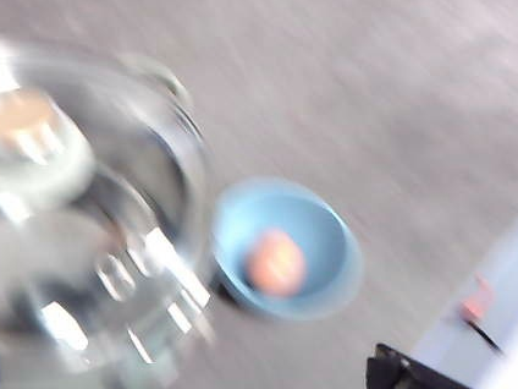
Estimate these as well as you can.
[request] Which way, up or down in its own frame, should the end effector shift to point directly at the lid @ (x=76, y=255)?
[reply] down
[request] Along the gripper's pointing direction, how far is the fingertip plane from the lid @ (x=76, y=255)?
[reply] 29 cm
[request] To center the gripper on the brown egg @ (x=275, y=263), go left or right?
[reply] right
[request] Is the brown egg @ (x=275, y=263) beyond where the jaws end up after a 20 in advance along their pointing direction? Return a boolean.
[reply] false
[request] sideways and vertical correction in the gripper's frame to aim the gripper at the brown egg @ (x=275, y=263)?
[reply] right 8 cm, down 10 cm
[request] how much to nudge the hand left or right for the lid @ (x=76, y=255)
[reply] left 9 cm
